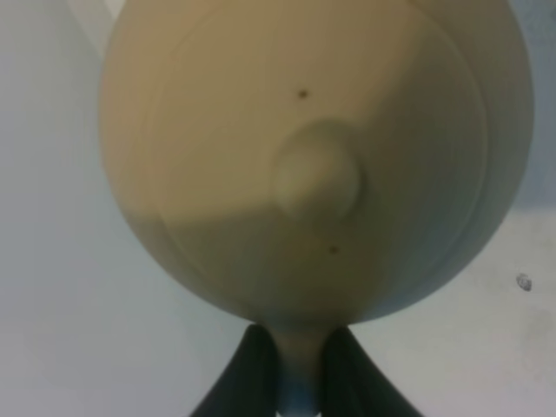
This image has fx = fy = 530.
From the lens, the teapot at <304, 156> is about 3.7 in away.
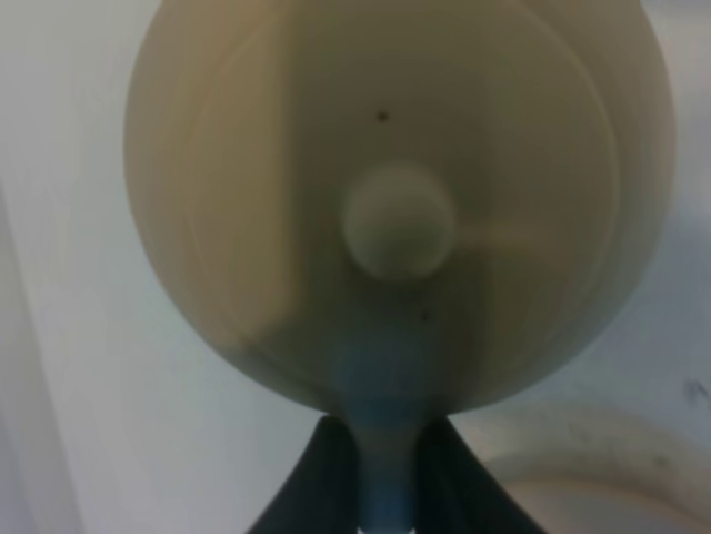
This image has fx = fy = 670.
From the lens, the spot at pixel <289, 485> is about 3.8 in away.
